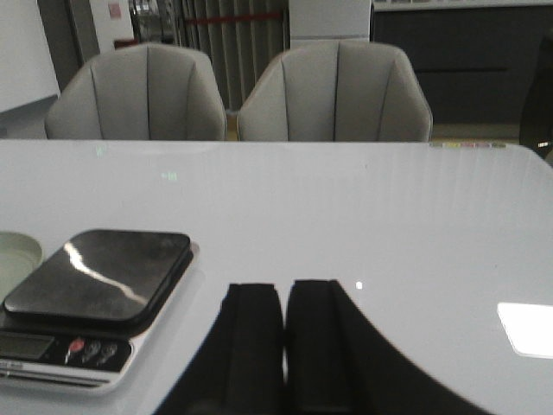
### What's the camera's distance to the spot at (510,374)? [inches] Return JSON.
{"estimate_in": 13.5}

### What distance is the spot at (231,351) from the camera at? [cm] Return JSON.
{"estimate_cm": 8.5}

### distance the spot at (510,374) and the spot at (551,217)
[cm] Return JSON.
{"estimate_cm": 32.0}

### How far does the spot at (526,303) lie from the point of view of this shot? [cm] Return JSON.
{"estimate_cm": 42.0}

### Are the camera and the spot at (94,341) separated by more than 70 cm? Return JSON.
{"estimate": false}

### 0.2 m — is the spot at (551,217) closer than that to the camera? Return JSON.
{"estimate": false}

